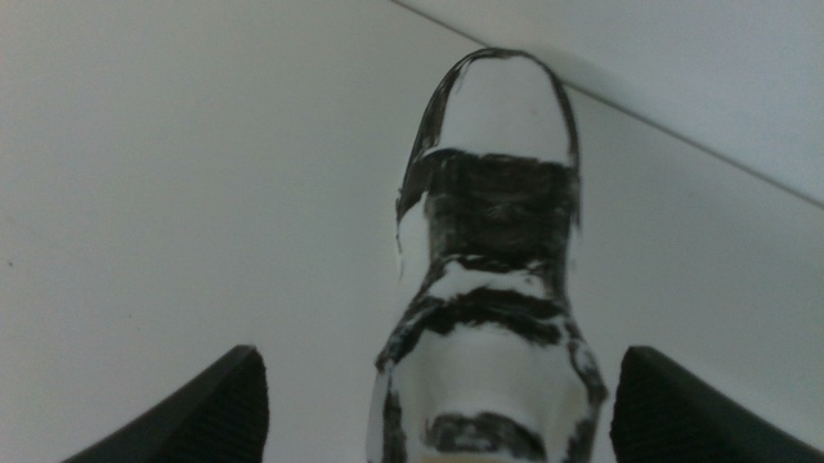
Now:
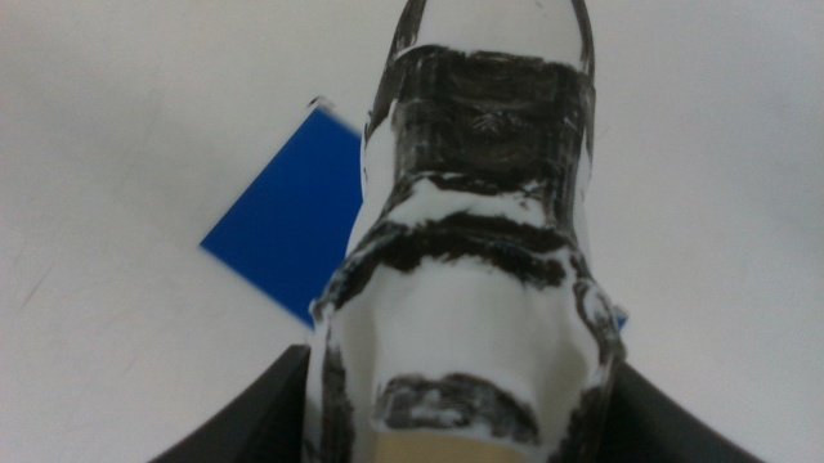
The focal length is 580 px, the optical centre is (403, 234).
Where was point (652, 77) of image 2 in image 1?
out of view
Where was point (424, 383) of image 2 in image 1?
moved
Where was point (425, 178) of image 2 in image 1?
moved
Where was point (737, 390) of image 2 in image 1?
out of view
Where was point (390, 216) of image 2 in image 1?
moved
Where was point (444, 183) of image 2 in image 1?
moved
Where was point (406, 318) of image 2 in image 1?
moved
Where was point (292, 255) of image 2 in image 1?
out of view
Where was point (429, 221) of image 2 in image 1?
moved
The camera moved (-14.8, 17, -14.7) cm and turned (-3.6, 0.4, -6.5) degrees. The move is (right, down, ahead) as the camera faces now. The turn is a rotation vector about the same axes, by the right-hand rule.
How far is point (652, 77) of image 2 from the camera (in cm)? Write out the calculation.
In image 1: out of view, so can't triangulate
Depth by eye ≈ 30.9 cm
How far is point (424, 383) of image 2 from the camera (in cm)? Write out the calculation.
In image 1: it moved, so can't triangulate
Depth by eye ≈ 7.8 cm
